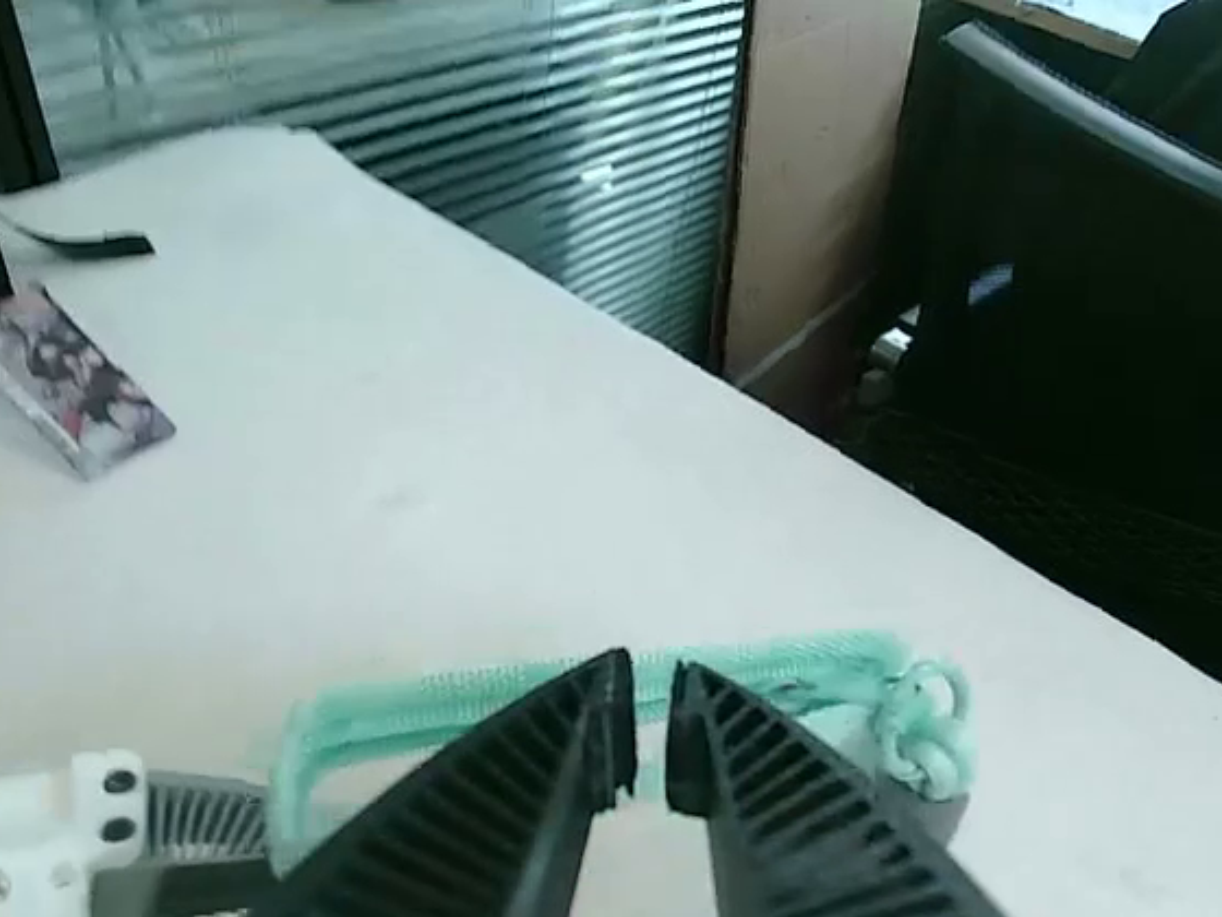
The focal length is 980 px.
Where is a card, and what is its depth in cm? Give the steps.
Location: (27, 348)
Opposite edges: (27, 416), (97, 347)
Apparent size = √((97 - 27)² + (416 - 347)²) = 98 px
True size ≈ 4.8 cm
Depth = focal length · true size / apparent size = 980 · 4.8 / 98 = 48.0 cm
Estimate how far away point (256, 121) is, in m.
0.77
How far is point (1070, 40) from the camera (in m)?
1.27
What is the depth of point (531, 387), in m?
0.56
